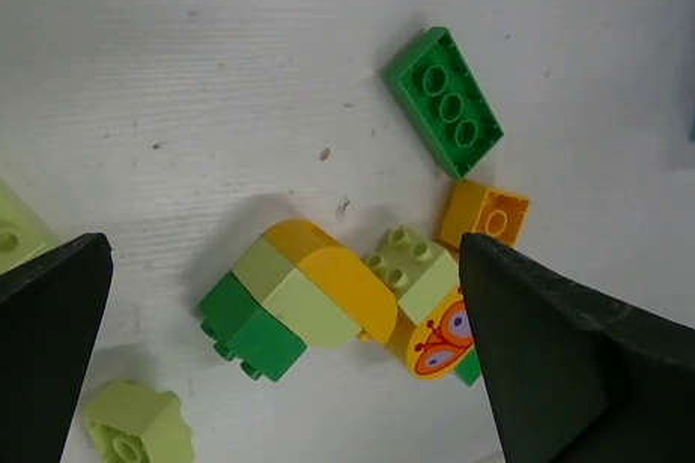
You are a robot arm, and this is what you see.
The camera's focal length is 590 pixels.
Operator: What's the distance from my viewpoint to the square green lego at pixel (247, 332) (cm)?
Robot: 21.6cm
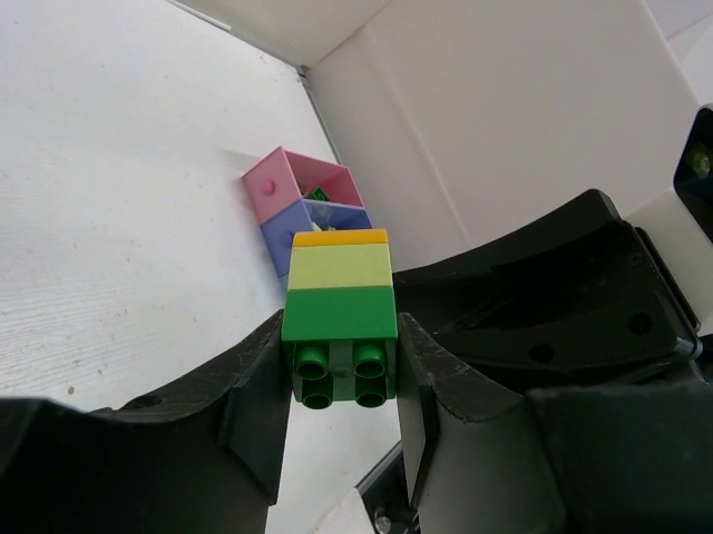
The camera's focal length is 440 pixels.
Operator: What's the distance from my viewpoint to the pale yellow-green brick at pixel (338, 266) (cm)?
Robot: 13.9cm
